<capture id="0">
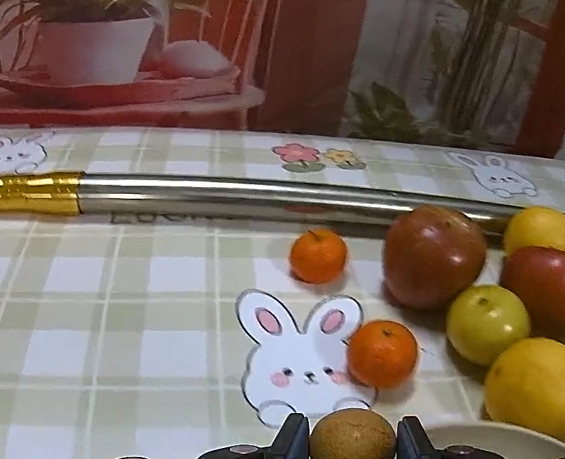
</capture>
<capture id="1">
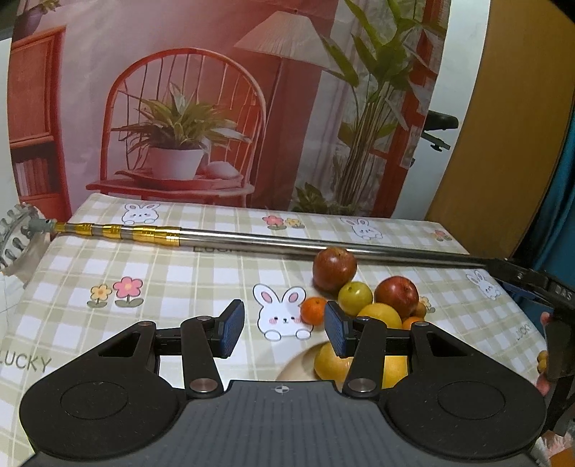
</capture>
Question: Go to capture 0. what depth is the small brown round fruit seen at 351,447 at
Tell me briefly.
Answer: Estimated at 13.2 cm.

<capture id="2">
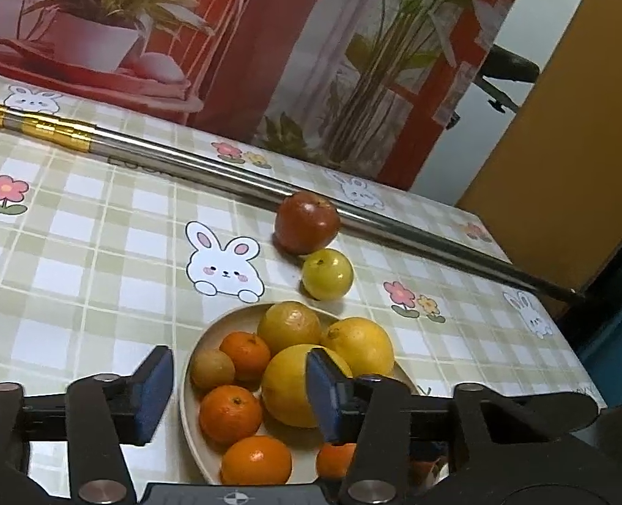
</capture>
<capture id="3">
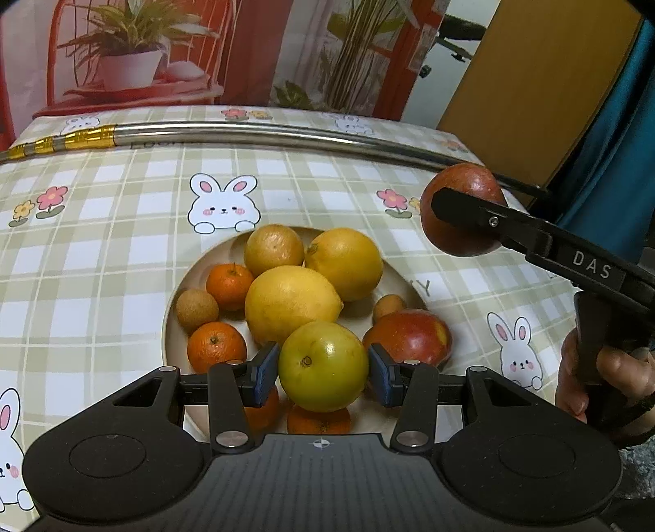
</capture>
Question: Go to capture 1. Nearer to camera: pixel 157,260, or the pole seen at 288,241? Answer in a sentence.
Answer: Pixel 157,260 is nearer.

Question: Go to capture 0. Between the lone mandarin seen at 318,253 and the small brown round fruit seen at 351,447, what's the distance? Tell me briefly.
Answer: Best guess: 18.1 cm.

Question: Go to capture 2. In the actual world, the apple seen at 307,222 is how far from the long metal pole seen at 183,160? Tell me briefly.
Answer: Just about 14.8 cm.

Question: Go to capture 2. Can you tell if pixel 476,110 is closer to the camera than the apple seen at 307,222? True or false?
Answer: false

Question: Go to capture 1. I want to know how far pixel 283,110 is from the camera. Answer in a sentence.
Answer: It's 61.6 cm away.

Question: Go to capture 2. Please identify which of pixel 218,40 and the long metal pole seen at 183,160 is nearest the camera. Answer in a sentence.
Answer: That would be the long metal pole seen at 183,160.

